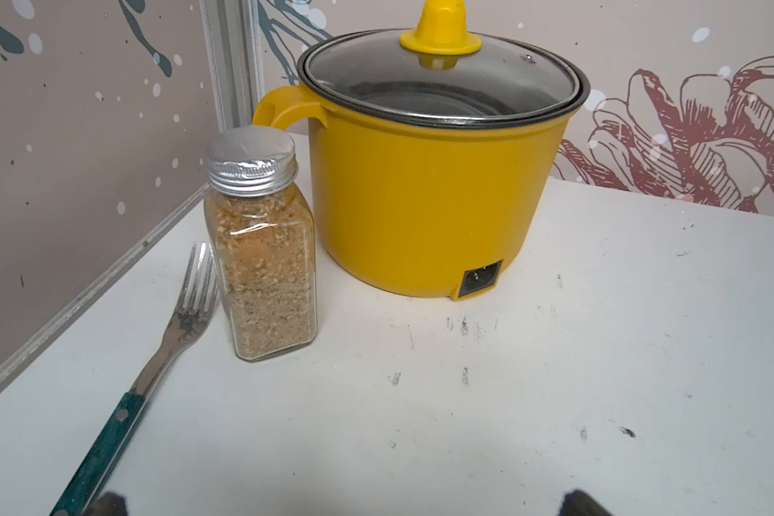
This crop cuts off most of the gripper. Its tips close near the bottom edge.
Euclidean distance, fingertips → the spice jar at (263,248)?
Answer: 13.0 cm.
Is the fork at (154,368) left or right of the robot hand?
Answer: Left.
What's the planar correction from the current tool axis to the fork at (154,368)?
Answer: Left: 10.5 cm; down: 7.3 cm.
